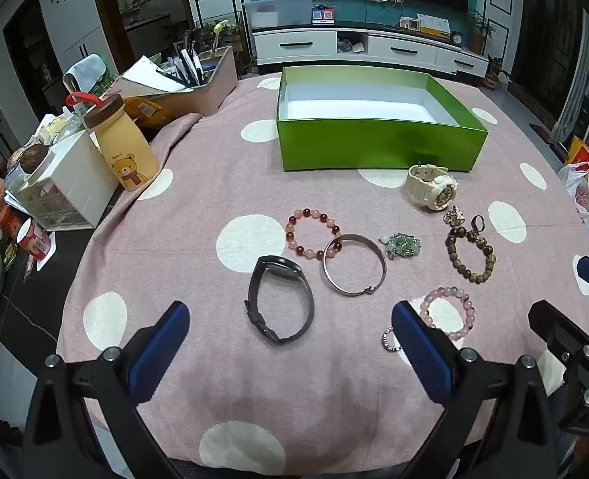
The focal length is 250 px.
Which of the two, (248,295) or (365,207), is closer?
(248,295)

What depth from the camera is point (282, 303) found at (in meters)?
0.210

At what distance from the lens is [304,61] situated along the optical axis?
150.7 centimetres

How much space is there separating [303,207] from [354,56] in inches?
71.96

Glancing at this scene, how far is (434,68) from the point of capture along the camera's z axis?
1.427 m

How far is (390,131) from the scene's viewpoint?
9.56 inches

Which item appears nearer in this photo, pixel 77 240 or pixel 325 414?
pixel 325 414

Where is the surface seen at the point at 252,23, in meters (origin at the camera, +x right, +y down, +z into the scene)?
(-0.288, -1.512, 1.217)

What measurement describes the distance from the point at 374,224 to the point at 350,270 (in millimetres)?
60

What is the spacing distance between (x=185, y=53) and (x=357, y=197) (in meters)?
0.427

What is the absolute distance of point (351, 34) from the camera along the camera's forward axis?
4.420ft

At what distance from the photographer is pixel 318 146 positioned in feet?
0.877

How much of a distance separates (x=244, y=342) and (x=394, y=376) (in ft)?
0.418

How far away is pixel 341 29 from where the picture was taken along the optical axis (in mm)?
1255

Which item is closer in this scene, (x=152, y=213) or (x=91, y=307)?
(x=91, y=307)

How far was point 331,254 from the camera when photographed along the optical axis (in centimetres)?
23.1

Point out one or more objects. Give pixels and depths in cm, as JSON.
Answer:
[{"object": "green box", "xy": [378, 146], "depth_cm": 26.3}, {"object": "bench", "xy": [217, 185], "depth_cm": 29.7}]

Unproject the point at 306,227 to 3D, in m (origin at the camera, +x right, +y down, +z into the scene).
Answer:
(0.012, -0.013, 0.253)
